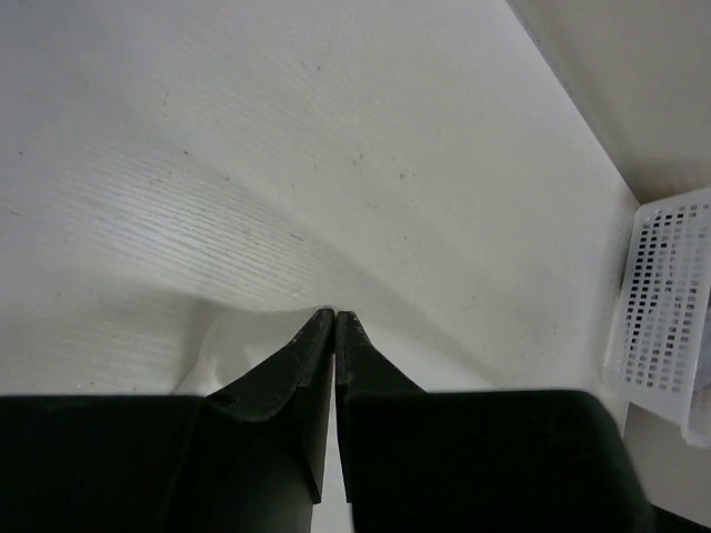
* **lens-to-ribbed white cloth @ (x=222, y=222) distance (m):** 0.22
* **lens-to-spot at (x=373, y=332) distance (m):** 0.30
* **lens-to-spot at (x=148, y=69) distance (m):** 0.19
* **lens-to-spot at (x=23, y=229) distance (m):** 0.17
* **lens-to-spot at (x=380, y=293) distance (m):** 0.30
* **lens-to-spot at (x=670, y=156) distance (m):** 0.56
* **range the ribbed white cloth @ (x=222, y=222) to the spot at (x=148, y=69) (m):** 0.08
* **the spot at (x=432, y=221) camera range (m):** 0.33
